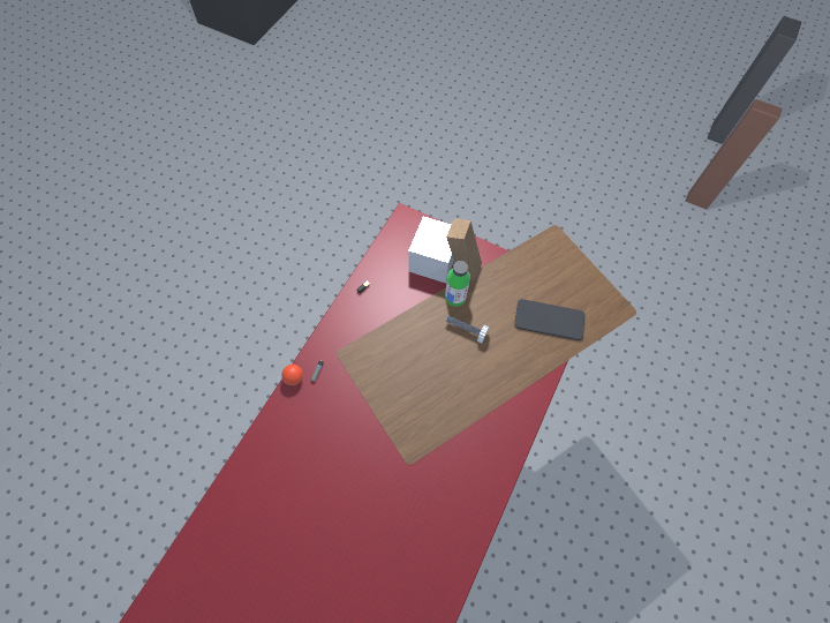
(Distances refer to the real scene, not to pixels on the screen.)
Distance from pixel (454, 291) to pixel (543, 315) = 20.8cm
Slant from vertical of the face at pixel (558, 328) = 89 degrees
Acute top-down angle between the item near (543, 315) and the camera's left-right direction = 12 degrees
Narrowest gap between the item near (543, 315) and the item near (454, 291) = 11.4cm
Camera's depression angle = 64 degrees
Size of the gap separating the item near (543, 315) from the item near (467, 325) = 6.2cm
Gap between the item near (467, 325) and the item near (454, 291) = 3.5cm
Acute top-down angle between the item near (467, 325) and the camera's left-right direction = 25 degrees
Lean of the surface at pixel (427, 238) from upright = 90 degrees
